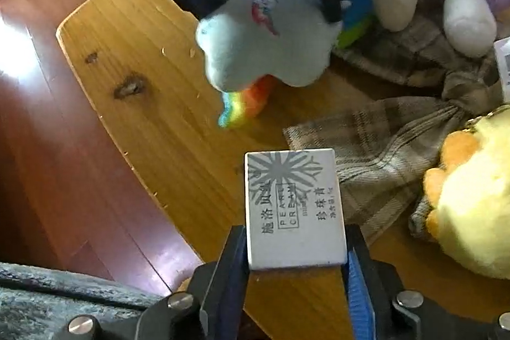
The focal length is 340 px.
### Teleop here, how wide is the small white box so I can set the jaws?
3.2 centimetres

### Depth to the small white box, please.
10.8 centimetres

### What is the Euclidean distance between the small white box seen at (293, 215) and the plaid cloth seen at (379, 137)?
11.2 centimetres

